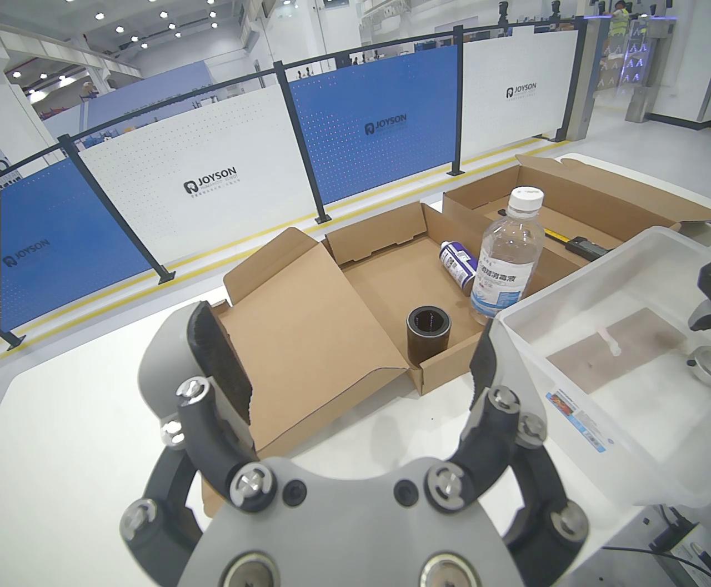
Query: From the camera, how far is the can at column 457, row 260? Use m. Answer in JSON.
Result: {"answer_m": 0.421}
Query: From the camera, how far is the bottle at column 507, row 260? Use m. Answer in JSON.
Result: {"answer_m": 0.290}
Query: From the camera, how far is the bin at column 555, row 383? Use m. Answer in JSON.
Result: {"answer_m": 0.230}
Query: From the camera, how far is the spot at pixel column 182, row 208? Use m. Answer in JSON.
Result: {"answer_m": 2.063}
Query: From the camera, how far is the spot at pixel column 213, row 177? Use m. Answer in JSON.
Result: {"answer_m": 2.015}
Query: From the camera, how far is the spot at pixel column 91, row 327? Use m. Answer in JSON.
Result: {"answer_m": 2.014}
